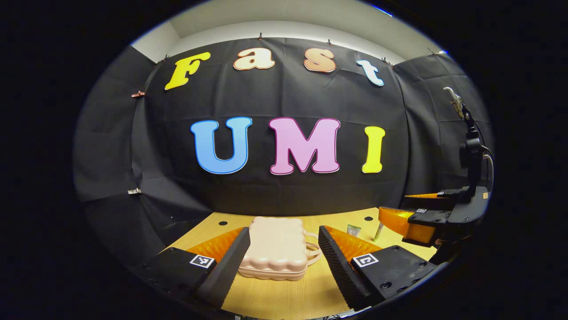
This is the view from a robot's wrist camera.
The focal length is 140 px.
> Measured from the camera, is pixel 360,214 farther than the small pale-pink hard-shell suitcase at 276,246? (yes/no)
yes
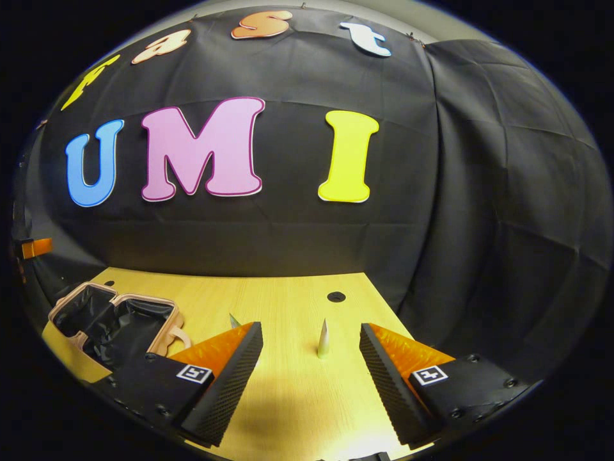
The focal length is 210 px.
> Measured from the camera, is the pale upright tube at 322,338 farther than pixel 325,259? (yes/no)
no
